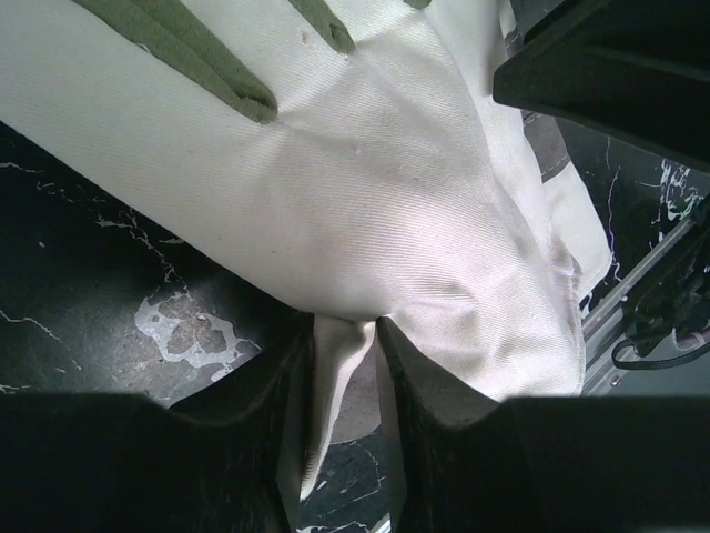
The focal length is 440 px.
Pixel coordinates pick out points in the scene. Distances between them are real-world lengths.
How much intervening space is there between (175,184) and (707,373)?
0.563 metres

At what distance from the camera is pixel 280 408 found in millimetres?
77

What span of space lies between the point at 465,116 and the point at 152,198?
0.100m

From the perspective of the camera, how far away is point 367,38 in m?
0.127

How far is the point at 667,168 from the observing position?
0.283m

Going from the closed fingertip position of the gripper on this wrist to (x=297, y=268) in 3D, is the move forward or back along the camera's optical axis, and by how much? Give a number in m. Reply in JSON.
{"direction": "back", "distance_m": 0.031}

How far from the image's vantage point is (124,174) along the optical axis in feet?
0.335

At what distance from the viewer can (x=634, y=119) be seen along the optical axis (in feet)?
0.434

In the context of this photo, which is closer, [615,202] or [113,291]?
[113,291]

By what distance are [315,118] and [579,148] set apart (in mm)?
177

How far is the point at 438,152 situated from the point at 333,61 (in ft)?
0.134

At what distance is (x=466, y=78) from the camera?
0.154 meters

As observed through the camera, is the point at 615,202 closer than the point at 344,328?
No

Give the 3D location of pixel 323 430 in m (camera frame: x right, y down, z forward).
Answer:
(-0.007, 0.046, 0.126)

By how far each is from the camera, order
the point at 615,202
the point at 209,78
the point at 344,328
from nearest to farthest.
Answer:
the point at 209,78
the point at 344,328
the point at 615,202

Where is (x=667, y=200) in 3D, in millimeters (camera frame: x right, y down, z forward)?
(221, -48, 296)

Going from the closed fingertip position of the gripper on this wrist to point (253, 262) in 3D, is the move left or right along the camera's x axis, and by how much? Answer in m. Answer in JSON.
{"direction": "left", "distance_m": 0.024}

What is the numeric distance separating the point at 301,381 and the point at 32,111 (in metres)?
0.085

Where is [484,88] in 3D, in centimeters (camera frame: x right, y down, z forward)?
(5.1, -6.8, 16.1)

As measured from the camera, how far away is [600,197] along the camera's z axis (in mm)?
257

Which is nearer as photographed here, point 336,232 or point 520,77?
point 336,232

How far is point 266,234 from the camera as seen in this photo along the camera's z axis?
0.114m

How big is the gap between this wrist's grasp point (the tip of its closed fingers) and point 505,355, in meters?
0.060

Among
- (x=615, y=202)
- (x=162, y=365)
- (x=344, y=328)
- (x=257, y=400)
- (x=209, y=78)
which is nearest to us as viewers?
(x=257, y=400)

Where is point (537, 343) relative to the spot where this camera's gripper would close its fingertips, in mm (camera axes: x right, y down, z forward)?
(73, 9, 15)

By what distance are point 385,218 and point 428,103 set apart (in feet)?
0.141

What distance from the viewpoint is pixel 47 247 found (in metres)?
0.129
